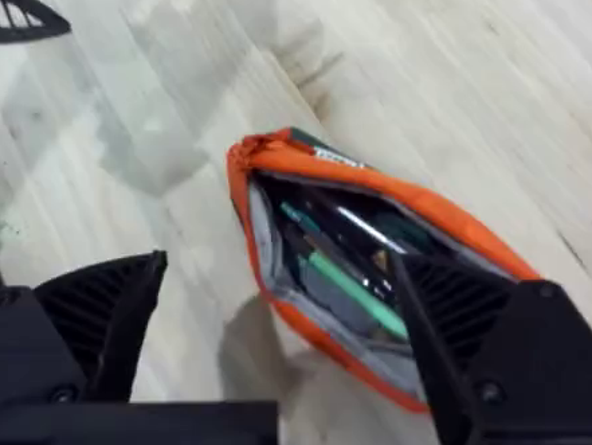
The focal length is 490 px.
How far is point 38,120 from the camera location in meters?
0.42

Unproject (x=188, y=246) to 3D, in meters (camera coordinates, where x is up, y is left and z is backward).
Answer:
(-0.019, 0.083, -0.377)

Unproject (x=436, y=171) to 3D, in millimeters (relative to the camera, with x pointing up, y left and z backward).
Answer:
(37, -102, -362)

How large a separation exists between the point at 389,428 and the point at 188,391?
5.66 inches

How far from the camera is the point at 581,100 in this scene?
1.176ft

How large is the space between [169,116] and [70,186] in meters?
0.10

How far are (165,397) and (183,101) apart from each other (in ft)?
0.76

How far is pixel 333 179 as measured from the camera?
27.2cm

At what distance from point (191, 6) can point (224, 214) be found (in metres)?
0.19

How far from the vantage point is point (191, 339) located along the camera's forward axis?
363 millimetres

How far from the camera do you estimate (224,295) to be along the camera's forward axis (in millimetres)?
366

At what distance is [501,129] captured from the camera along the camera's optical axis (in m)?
0.36

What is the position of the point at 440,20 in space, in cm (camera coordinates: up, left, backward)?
(15.6, -11.2, -38.5)

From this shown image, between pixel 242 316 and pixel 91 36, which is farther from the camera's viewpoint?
pixel 91 36

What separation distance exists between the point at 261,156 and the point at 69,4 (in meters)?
0.29

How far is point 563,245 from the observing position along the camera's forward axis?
0.34 metres

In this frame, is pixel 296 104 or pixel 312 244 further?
pixel 296 104

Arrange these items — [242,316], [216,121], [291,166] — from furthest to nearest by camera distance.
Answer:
[216,121]
[242,316]
[291,166]

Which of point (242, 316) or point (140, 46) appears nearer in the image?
point (242, 316)

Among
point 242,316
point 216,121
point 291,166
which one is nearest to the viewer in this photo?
point 291,166

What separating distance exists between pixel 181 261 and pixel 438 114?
0.730 feet

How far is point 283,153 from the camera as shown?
11.22 inches

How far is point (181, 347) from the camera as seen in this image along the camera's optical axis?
1.190 ft
